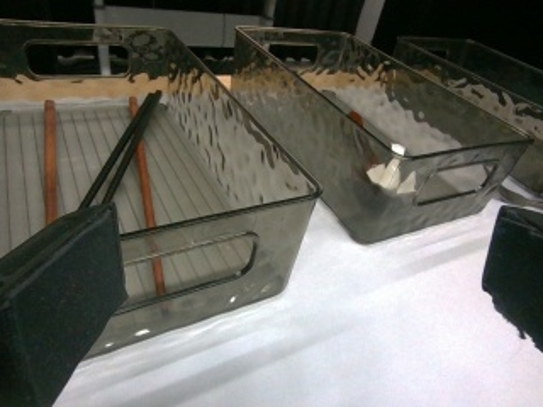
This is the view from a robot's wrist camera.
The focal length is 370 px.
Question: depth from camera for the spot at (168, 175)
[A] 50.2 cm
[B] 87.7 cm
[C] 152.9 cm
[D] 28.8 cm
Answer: D

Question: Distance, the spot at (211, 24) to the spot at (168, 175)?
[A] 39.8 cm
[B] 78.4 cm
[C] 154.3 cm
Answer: C

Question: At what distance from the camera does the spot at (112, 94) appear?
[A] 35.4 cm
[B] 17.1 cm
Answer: A

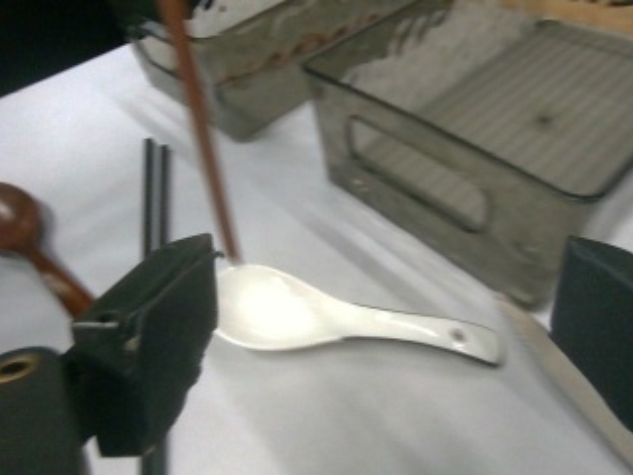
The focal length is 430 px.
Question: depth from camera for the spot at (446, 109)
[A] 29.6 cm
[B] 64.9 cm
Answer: A

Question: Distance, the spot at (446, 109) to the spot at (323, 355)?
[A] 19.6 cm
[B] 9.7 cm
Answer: A

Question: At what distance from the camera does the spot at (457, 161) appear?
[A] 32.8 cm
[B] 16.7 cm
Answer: B

